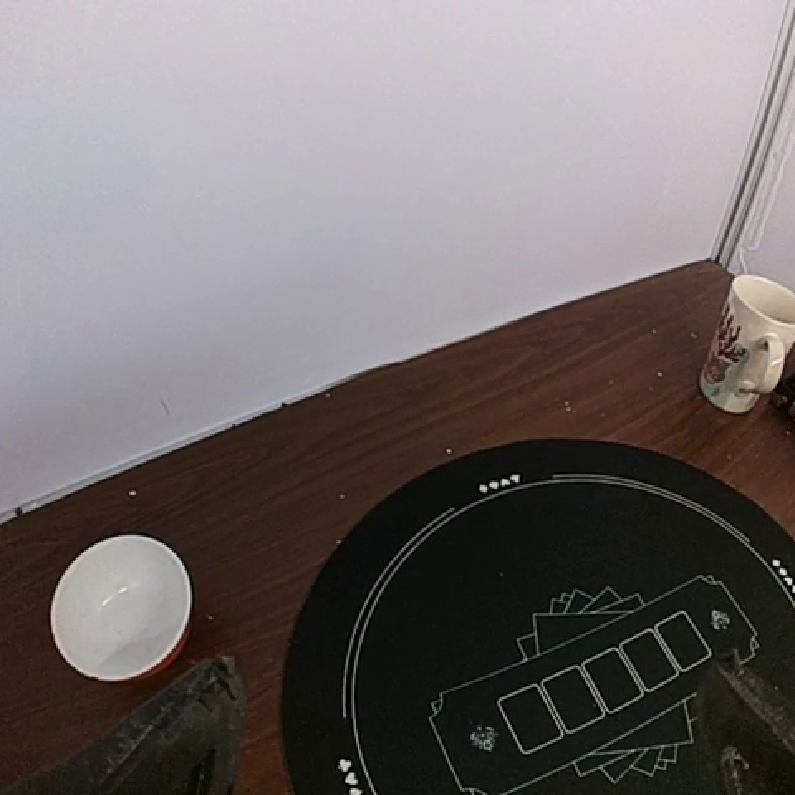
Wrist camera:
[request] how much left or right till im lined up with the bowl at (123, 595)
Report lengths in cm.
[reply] 27.3 centimeters left.
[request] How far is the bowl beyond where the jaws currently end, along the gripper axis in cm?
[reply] 20.6 centimeters.
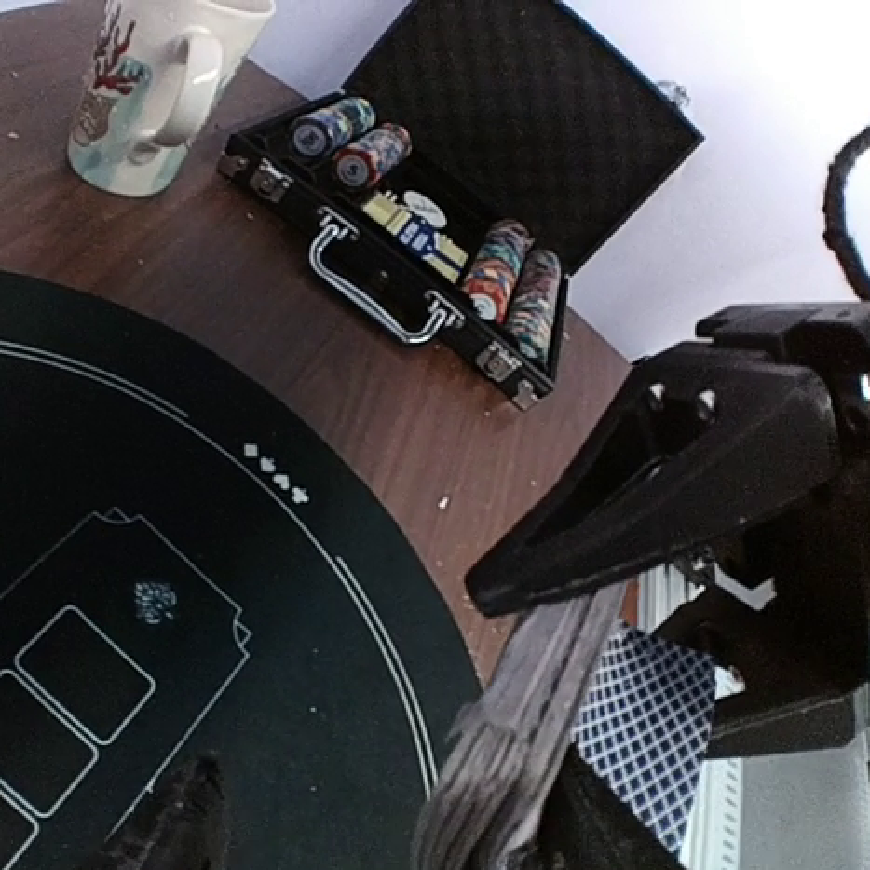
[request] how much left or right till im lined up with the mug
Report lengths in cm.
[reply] 11.2 centimeters left.
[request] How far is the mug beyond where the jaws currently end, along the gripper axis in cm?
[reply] 26.3 centimeters.
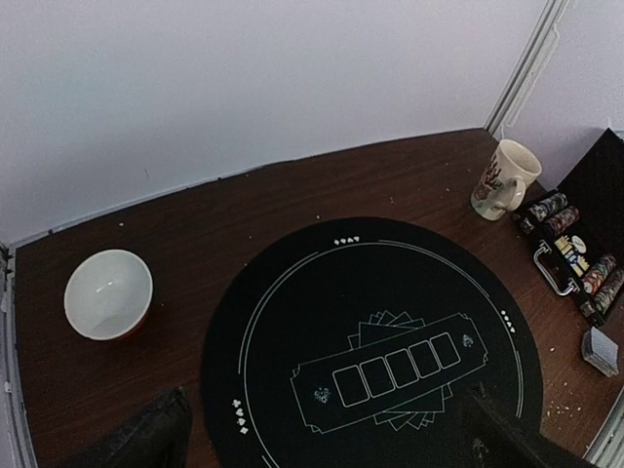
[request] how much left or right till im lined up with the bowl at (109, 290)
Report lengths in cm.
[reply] 27.4 centimeters left.
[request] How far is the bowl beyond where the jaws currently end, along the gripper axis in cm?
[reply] 23.1 centimeters.
